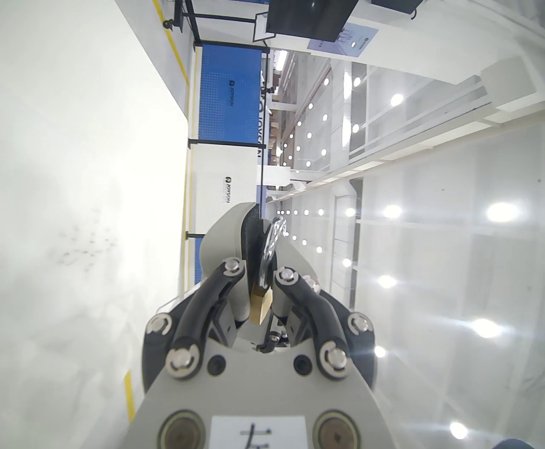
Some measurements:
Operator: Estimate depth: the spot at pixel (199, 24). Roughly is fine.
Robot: ~8 ft
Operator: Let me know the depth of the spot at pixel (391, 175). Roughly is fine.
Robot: ~15 ft
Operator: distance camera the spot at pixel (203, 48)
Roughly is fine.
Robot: ~10 ft
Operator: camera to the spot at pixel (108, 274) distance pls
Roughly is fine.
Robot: ~1 ft
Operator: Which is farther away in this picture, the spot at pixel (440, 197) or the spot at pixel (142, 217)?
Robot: The spot at pixel (440, 197)
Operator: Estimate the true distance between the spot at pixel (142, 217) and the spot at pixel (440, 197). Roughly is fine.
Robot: ~16 ft
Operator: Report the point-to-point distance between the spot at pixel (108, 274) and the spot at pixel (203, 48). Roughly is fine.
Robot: ~13 ft
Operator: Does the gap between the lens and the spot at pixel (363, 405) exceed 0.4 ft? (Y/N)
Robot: N
